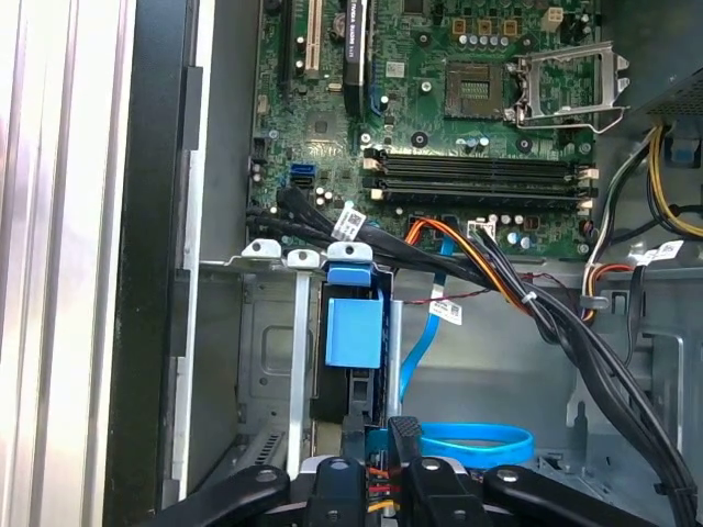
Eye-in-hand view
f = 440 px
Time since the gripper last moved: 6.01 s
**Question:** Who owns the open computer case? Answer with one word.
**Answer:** Unknown

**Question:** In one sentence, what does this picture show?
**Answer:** It shows the inside of an open desktop computer case, with a circuit board at the top, bundled cables across the middle and a black gripper at the bottom edge.

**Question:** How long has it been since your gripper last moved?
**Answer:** It has been 6.01 s since my gripper last moved.

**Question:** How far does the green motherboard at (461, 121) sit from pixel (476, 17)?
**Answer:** 7.9 cm.

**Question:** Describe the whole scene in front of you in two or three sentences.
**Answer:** I'm looking into an open grey metal computer case with a green circuit board, memory slots and a lifted metal frame near the processor socket. Black, orange and yellow cables run through the case, along with flat blue cables and a part with a bright blue piece near the middle. My black gripper reaches in from the bottom, and a shiny ridged metal surface is on the left.

